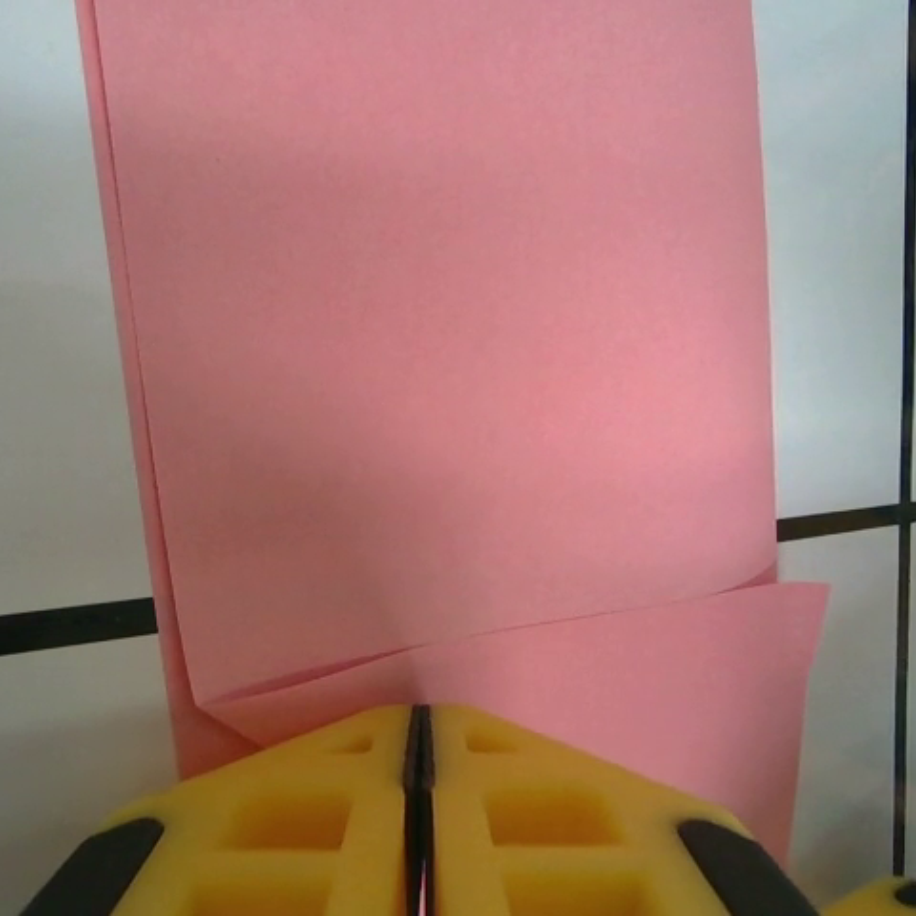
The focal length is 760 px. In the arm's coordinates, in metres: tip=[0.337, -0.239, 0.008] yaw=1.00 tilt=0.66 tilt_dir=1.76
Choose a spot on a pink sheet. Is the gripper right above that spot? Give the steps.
Pink sheet: at (439, 268)
Where the gripper would land: (412, 732)
Offset right in the picture ≈ 0.003 m
Offset up in the picture ≈ 0.058 m
Picture right, in the arm's axes = (cos(yaw), sin(yaw)) = (cos(1.00), sin(1.00)) = (0.540, 0.841)
Picture up, in the arm's axes = (-sin(yaw), cos(yaw)) = (-0.841, 0.540)
Move = offset right × picture right + offset up × picture up = 0.003 × (0.540, 0.841) + 0.058 × (-0.841, 0.540) = (-0.047, 0.034) m
Goal = tip + move = (0.337, -0.239) + (-0.047, 0.034) = (0.290, -0.205) m
Length of the move = √((-0.047)² + 0.034²) = 0.058 m
Lined up (within 0.02 m)? 0.058 ≥ 0.02, so no
